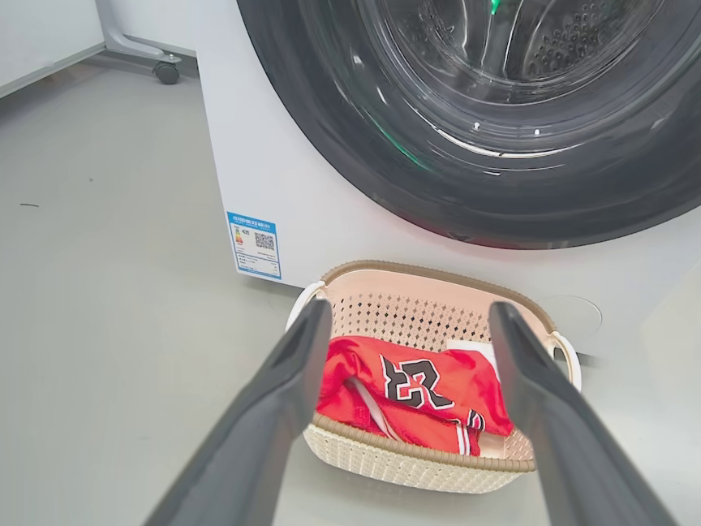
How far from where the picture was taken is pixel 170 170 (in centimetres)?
84.9

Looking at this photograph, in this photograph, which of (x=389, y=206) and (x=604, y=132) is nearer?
(x=604, y=132)

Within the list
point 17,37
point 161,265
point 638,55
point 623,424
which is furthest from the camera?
point 17,37

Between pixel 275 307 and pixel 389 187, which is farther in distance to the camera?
pixel 275 307

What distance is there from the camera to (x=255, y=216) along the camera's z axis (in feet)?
1.77

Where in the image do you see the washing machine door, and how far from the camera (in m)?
(629, 174), 0.323 m

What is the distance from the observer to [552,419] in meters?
0.06

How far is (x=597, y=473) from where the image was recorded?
53 mm

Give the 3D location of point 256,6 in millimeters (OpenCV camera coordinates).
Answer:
(-78, -217, 354)

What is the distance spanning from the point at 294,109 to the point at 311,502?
398 mm

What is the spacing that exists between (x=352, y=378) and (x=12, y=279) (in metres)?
0.52

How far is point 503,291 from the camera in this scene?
457 millimetres

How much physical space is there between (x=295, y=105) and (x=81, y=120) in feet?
2.59

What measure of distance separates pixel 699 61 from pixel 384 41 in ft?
0.88

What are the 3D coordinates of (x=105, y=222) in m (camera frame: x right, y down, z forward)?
(-0.400, -0.067, 0.724)

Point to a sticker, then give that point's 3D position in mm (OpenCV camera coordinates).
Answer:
[255, 245], at (-126, -23, 573)

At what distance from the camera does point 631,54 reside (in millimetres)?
315

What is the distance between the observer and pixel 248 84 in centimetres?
43.0

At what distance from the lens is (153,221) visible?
73.6cm
